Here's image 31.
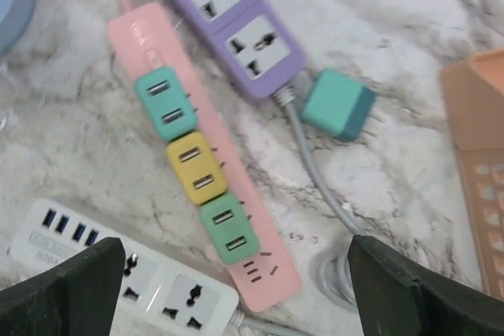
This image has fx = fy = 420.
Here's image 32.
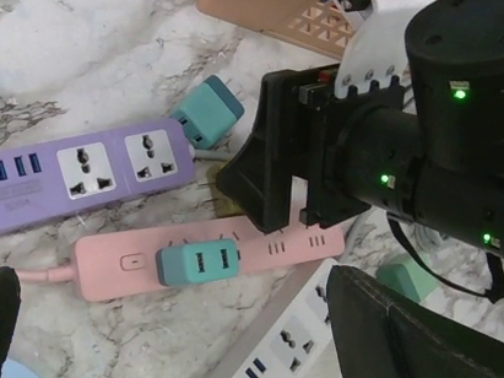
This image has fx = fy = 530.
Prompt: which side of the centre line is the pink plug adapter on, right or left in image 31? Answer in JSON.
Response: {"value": "left"}

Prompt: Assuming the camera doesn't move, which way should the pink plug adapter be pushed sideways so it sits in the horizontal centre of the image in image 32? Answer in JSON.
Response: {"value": "right"}

